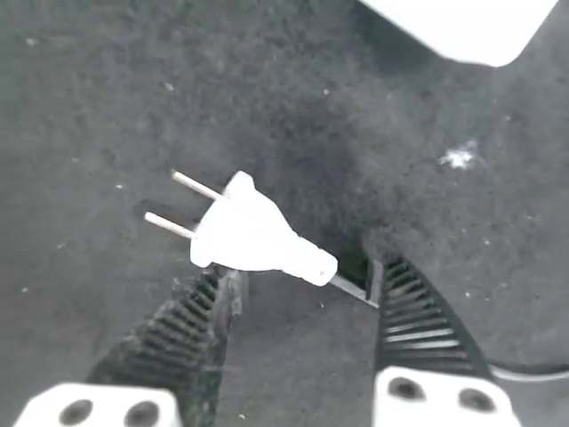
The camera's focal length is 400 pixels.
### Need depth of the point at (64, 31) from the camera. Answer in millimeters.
78 millimeters

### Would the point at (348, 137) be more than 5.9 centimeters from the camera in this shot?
Yes

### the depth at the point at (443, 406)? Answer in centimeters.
7.2 centimeters

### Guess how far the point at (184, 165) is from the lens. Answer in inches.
3.8 inches

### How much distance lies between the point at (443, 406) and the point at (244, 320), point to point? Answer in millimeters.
70 millimeters

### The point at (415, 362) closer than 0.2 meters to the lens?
Yes

